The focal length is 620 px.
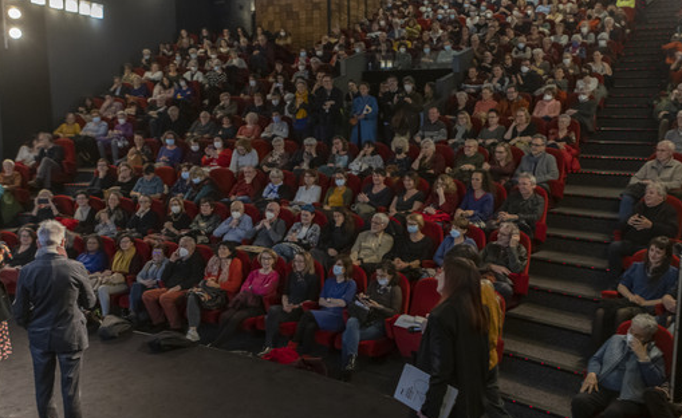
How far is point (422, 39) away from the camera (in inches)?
451

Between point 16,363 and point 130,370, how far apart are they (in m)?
0.92

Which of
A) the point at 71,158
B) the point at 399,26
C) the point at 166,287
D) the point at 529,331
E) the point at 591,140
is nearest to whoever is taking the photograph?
the point at 529,331

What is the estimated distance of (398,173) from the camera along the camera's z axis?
22.2 ft

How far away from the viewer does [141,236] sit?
6662 millimetres

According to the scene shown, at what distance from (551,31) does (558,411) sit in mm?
8565

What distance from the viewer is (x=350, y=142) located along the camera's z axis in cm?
783

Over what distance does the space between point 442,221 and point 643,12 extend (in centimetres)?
899

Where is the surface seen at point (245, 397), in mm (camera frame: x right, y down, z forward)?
(-614, 1211, 3970)

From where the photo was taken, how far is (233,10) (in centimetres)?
1527

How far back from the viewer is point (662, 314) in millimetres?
4130

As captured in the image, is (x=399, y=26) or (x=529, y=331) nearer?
(x=529, y=331)

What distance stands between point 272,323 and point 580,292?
248 centimetres

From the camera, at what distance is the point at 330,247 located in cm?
587

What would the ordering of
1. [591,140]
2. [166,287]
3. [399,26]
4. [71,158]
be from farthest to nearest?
[399,26] → [71,158] → [591,140] → [166,287]

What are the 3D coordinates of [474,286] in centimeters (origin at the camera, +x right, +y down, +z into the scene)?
(52, 30, 241)

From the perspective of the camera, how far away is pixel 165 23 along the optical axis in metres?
13.5

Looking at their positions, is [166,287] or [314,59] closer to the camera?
[166,287]

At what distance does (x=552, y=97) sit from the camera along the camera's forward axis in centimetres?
757

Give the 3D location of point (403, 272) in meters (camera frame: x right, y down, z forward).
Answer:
(0.53, 0.53, 5.19)

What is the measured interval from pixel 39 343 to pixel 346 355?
7.38ft

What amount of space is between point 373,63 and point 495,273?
20.9 feet

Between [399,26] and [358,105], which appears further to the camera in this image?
[399,26]
